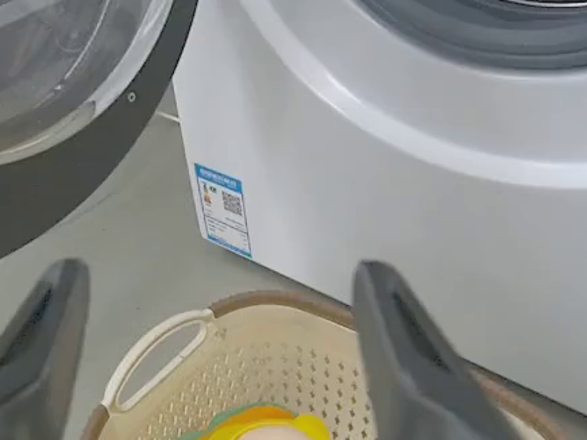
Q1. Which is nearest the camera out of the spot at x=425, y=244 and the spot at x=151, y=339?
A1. The spot at x=151, y=339.

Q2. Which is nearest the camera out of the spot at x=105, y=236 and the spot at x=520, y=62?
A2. The spot at x=520, y=62.

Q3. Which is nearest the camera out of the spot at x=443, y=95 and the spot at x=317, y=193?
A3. The spot at x=443, y=95.

